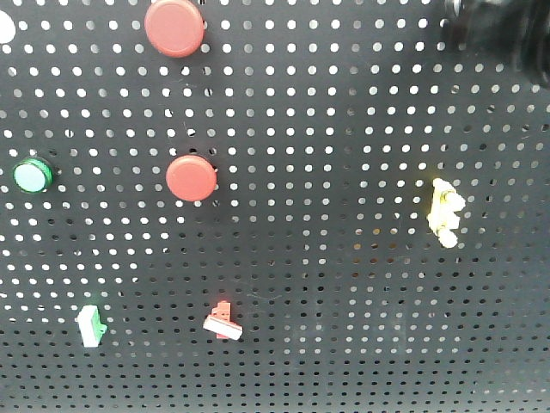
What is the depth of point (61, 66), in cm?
31.3
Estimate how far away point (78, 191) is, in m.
0.358
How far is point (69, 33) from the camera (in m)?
0.302
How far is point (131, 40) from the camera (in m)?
0.306
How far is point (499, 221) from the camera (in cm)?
38.2
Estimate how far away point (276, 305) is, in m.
0.416
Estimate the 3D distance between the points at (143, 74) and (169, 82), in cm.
2.0
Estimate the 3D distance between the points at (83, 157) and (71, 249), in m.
0.091
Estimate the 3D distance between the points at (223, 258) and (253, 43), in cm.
18.8
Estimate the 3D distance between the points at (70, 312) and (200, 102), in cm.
25.0
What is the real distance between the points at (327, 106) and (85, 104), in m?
0.187
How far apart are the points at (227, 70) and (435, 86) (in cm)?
16.1
